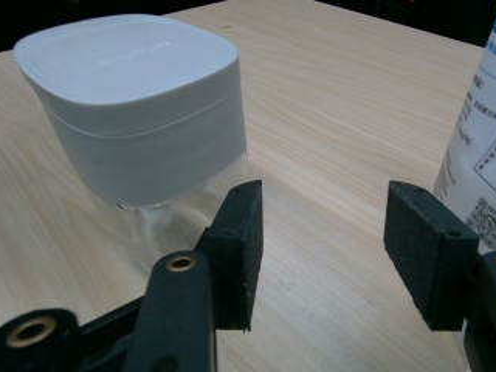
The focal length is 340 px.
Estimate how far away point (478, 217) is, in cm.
13.0
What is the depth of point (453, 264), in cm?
7.4
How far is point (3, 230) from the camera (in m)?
0.208
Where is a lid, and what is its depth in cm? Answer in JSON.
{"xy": [126, 72], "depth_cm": 12.4}
